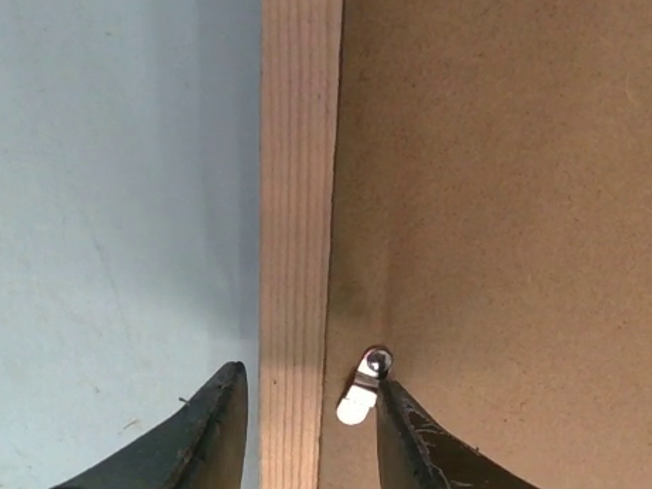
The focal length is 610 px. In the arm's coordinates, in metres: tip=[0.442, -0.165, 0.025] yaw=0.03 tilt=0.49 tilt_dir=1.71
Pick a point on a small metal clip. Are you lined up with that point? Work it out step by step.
Small metal clip: pixel (360, 393)
Where the gripper would land: (314, 394)
Error right in the image ≈ 0.011 m
Error up in the image ≈ -0.002 m
Image right, in the arm's axes = (cos(yaw), sin(yaw)) = (cos(0.03), sin(0.03)) = (1.000, 0.030)
Image up, in the arm's axes = (-sin(yaw), cos(yaw)) = (-0.030, 1.000)
Move = error right × image right + error up × image up = 0.011 × (1.000, 0.030) + (-0.002) × (-0.030, 1.000) = (0.011, -0.002) m
Target = tip + move = (0.442, -0.165) + (0.011, -0.002) = (0.453, -0.167) m
Distance to move = √(0.011² + (-0.002)²) = 0.011 m
Lined up (within 0.02 m)? 0.011 < 0.02, so yes
